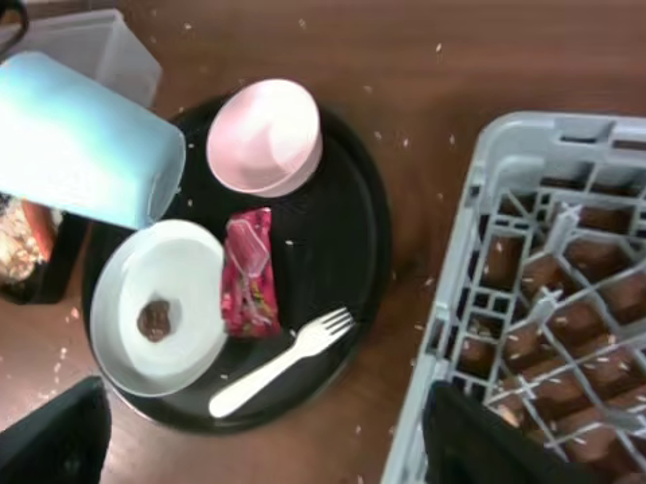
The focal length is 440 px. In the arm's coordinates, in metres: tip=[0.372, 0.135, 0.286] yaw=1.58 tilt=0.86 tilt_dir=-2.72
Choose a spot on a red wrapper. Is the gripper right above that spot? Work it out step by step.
Red wrapper: at (250, 311)
Going straight down, the gripper lands at: (399, 399)
Offset right in the picture ≈ -0.138 m
Offset up in the picture ≈ 0.075 m
Picture right, in the arm's axes = (cos(yaw), sin(yaw)) = (cos(1.58), sin(1.58)) = (-0.009, 1.000)
Picture up, in the arm's axes = (-sin(yaw), cos(yaw)) = (-1.000, -0.009)
Move = offset right · picture right + offset up · picture up = -0.138 · (-0.009, 1.000) + 0.075 · (-1.000, -0.009) = (-0.074, -0.139) m
New position = tip + move = (0.372, 0.135) + (-0.074, -0.139) = (0.298, -0.004) m
Length of the move = √((-0.074)² + (-0.139)²) = 0.157 m
Lined up (within 0.02 m)? 0.157 ≥ 0.02, so no
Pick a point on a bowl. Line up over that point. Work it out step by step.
Bowl: at (265, 129)
Going straight down, the gripper lands at: (399, 399)
Offset right in the picture ≈ -0.130 m
Offset up in the picture ≈ 0.278 m
Picture right, in the arm's axes = (cos(yaw), sin(yaw)) = (cos(1.58), sin(1.58)) = (-0.009, 1.000)
Picture up, in the arm's axes = (-sin(yaw), cos(yaw)) = (-1.000, -0.009)
Move = offset right · picture right + offset up · picture up = -0.130 · (-0.009, 1.000) + 0.278 · (-1.000, -0.009) = (-0.277, -0.133) m
New position = tip + move = (0.372, 0.135) + (-0.277, -0.133) = (0.095, 0.002) m
Length of the move = √((-0.277)² + (-0.133)²) = 0.307 m
Lined up before moving (within 0.02 m)? 0.307 ≥ 0.02, so no
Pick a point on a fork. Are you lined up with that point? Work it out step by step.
Fork: at (327, 327)
Going straight down, the gripper lands at: (399, 399)
Offset right in the picture ≈ -0.069 m
Offset up in the picture ≈ 0.060 m
Picture right, in the arm's axes = (cos(yaw), sin(yaw)) = (cos(1.58), sin(1.58)) = (-0.009, 1.000)
Picture up, in the arm's axes = (-sin(yaw), cos(yaw)) = (-1.000, -0.009)
Move = offset right · picture right + offset up · picture up = -0.069 · (-0.009, 1.000) + 0.060 · (-1.000, -0.009) = (-0.059, -0.070) m
New position = tip + move = (0.372, 0.135) + (-0.059, -0.070) = (0.313, 0.065) m
Length of the move = √((-0.059)² + (-0.070)²) = 0.092 m
Lined up (within 0.02 m)? 0.092 ≥ 0.02, so no
